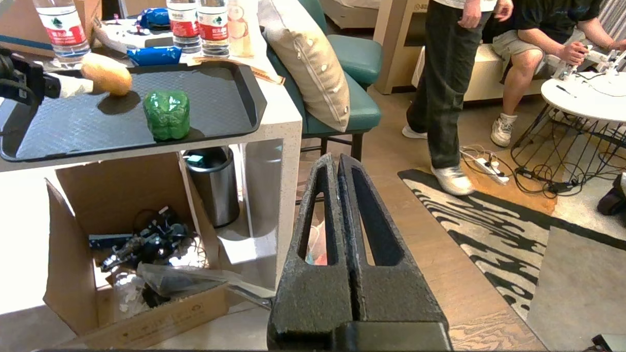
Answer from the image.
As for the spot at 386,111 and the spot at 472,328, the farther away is the spot at 386,111.
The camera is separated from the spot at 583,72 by 2.13 m.
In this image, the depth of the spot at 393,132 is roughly 2.19 m.
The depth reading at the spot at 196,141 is 0.55 m.
